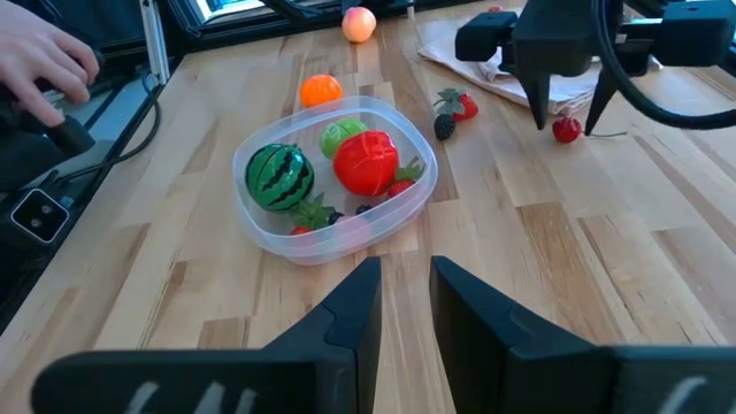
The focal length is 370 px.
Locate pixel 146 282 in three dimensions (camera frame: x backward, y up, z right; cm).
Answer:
(-31.7, -6.2, -19.7)

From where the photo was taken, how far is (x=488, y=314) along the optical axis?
69 millimetres

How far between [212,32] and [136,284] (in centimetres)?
51.7

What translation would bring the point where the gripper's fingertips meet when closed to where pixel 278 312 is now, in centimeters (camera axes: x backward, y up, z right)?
(-17.1, -5.9, -8.4)

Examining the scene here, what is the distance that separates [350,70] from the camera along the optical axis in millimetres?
527

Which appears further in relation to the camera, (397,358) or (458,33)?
(458,33)

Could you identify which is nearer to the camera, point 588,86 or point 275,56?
point 588,86

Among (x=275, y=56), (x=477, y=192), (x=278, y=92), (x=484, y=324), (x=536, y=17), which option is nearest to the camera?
(x=484, y=324)

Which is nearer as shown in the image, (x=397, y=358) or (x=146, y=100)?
(x=397, y=358)

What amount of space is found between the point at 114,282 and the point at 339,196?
8.29 inches

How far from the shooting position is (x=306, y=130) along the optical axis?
0.38 metres

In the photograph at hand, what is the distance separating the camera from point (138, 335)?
28.3 cm

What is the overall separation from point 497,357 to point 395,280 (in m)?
0.23

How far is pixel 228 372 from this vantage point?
1.39 inches

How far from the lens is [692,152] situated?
329 mm

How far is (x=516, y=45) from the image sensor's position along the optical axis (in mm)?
277

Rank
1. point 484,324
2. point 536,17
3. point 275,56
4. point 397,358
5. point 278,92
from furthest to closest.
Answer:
1. point 275,56
2. point 278,92
3. point 536,17
4. point 397,358
5. point 484,324

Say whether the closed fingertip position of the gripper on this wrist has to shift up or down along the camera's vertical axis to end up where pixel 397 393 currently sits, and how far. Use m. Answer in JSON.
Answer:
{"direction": "down", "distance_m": 0.095}

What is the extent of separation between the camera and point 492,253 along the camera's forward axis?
0.29 metres

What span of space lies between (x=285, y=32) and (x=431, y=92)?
33.9 cm

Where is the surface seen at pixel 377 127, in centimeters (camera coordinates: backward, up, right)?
(-36.0, 7.9, 0.2)

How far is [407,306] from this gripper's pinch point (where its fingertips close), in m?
0.17

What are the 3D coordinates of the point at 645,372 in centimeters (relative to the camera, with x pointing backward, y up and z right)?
(-3.5, -1.6, 2.6)

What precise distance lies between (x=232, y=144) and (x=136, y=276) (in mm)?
185

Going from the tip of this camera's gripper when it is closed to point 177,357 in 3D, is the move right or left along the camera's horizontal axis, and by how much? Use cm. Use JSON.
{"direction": "left", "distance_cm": 3.0}

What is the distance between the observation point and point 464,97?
0.40m

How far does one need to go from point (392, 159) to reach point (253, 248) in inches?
5.67
